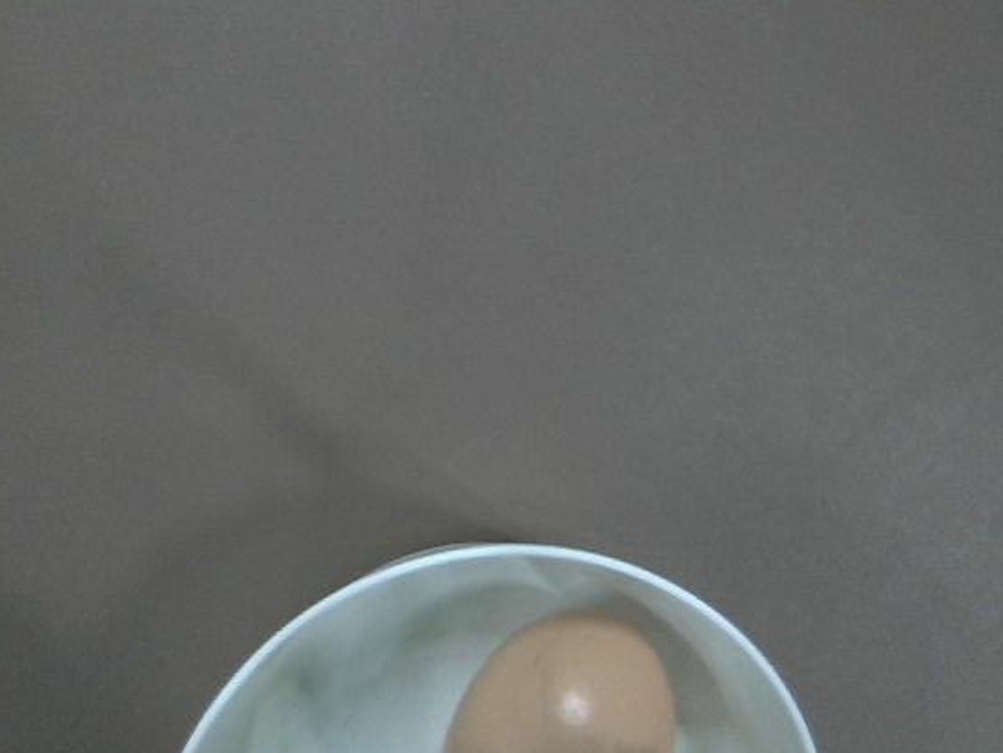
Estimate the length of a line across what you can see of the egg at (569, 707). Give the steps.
Actual size ≈ 4.1 cm
Edges: (460, 707), (673, 707)
Apparent size = 673 - 460 = 213 px
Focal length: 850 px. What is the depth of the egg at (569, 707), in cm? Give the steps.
Distance = focal length * actual size / apparent size = 850 * 4.1 / 213 = 16.4 cm
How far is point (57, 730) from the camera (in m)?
0.18
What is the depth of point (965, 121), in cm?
19.6
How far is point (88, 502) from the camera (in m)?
0.18
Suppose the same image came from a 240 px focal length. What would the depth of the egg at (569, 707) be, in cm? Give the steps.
Distance = focal length * actual size / apparent size = 240 * 4.1 / 213 = 4.6 cm
